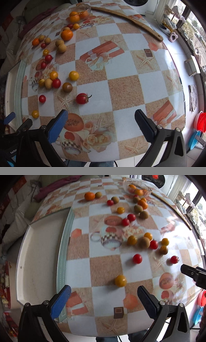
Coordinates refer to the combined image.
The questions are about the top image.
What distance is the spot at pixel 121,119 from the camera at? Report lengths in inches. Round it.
I'd say 5in.
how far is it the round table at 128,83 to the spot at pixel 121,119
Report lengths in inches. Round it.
I'd say 3in.
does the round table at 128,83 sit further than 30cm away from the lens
no
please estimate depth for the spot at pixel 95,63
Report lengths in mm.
Roughly 168mm.
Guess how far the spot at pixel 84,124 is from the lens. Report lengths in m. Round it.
It's about 0.14m away.
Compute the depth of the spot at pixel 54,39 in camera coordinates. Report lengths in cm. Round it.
21cm, roughly.
